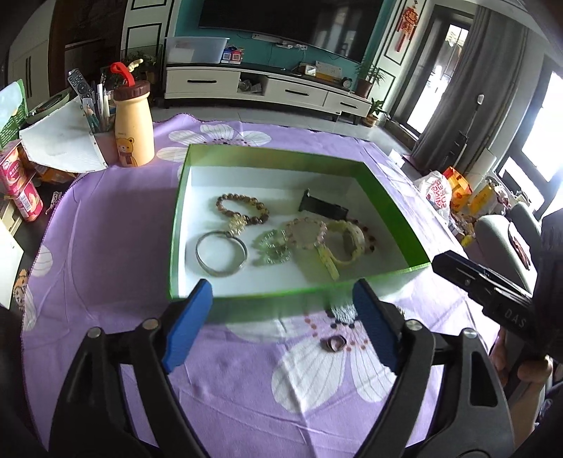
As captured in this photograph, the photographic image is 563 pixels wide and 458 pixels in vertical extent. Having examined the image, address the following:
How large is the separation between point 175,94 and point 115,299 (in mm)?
1749

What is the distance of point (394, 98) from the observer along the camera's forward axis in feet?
7.43

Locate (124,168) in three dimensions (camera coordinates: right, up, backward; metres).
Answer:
(-0.267, 0.093, -0.289)

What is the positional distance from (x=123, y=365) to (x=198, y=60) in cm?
185.0

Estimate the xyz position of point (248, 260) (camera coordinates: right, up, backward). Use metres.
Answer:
(-0.038, -0.043, -0.243)

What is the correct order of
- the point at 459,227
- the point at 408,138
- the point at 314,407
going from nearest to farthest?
the point at 314,407, the point at 459,227, the point at 408,138

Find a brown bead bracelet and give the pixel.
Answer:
(243, 208)

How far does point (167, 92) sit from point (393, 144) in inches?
95.23

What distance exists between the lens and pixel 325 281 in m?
0.25

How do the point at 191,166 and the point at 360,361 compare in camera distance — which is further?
the point at 191,166

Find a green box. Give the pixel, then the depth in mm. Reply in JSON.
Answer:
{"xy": [281, 155], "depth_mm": 295}

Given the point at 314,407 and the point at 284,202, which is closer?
the point at 314,407

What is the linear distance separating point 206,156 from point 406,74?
10.080 feet

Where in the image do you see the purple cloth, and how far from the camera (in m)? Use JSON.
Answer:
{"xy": [105, 229], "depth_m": 0.210}

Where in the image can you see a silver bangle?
(221, 252)

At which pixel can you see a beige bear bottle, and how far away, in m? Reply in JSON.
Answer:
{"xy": [133, 127], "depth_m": 0.253}

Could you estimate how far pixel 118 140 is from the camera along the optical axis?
10.16 inches

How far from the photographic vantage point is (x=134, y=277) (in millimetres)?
188

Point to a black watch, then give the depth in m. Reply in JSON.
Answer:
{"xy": [322, 206], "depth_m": 0.280}

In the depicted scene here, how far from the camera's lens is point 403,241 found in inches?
10.22

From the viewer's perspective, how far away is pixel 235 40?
1.36 metres

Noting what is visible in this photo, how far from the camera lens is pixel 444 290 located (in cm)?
28.8

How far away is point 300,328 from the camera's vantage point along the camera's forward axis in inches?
8.02
